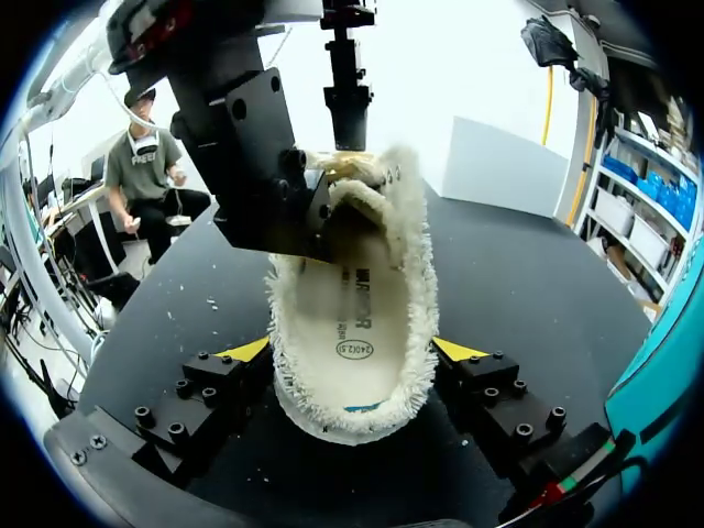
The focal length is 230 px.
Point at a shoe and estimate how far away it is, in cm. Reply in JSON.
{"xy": [349, 312], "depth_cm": 12.1}
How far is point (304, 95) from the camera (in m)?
1.197
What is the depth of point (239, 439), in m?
0.078
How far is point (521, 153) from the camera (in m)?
0.293
